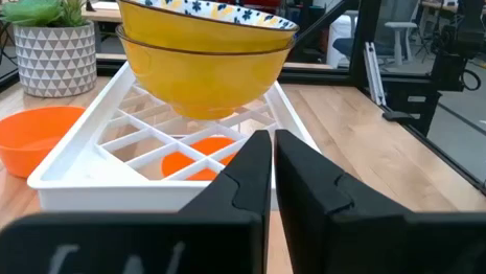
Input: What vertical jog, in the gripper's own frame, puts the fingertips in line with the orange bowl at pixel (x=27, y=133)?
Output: down: 14.5 cm
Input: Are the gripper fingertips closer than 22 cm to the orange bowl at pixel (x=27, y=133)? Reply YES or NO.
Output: NO
